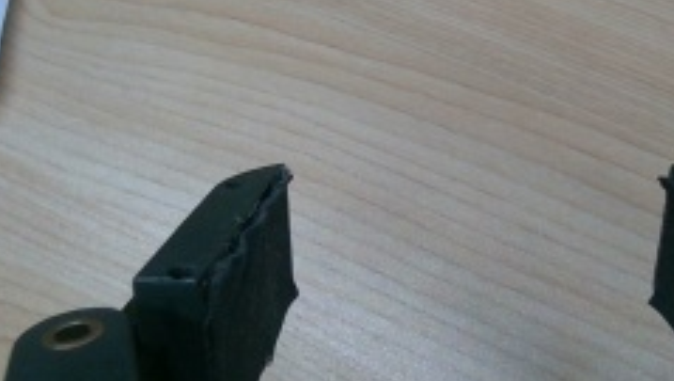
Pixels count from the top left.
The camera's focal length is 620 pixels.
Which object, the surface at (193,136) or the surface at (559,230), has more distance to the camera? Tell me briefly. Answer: the surface at (193,136)
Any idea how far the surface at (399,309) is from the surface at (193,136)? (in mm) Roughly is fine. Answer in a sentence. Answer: The distance is about 77mm.
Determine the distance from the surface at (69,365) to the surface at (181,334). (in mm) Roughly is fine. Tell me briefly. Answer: Best guess: 11mm.
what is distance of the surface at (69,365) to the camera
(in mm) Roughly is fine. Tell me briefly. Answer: Around 67mm.
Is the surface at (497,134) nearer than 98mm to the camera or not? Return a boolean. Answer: False
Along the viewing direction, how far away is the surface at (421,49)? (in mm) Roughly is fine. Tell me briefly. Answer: Around 187mm.
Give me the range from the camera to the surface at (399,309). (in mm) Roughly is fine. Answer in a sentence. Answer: The camera is 146mm from the surface at (399,309).
